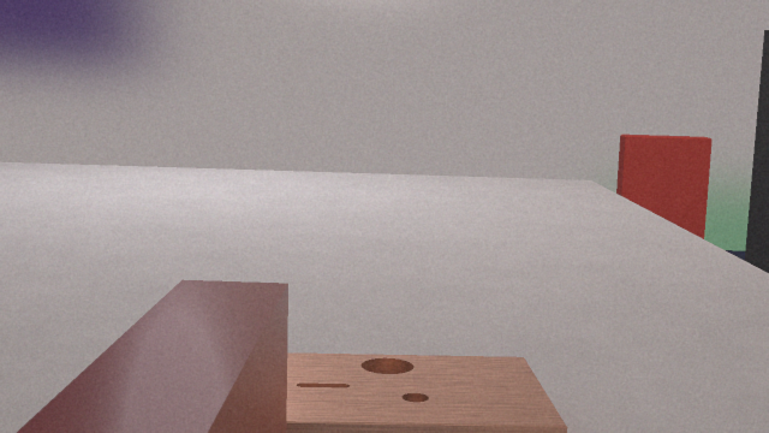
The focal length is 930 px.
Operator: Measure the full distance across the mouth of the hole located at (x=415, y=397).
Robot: 0.010 m
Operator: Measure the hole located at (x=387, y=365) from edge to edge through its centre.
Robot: 0.022 m
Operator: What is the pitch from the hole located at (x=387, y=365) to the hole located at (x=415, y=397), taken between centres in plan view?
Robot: 0.039 m
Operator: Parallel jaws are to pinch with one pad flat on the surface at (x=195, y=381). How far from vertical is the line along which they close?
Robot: 0 degrees
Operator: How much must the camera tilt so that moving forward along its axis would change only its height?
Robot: 82 degrees
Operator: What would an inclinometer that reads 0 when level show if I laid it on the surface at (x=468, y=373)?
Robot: 0 degrees
